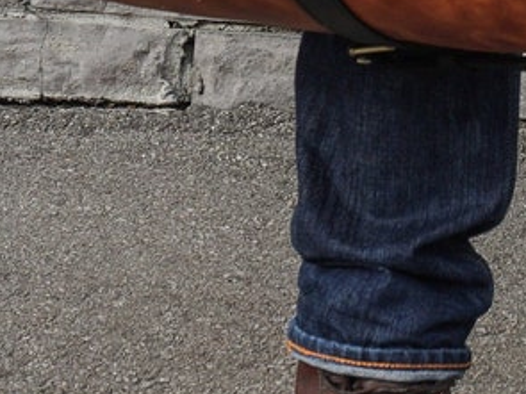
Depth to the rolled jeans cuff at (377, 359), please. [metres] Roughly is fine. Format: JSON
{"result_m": 1.4}
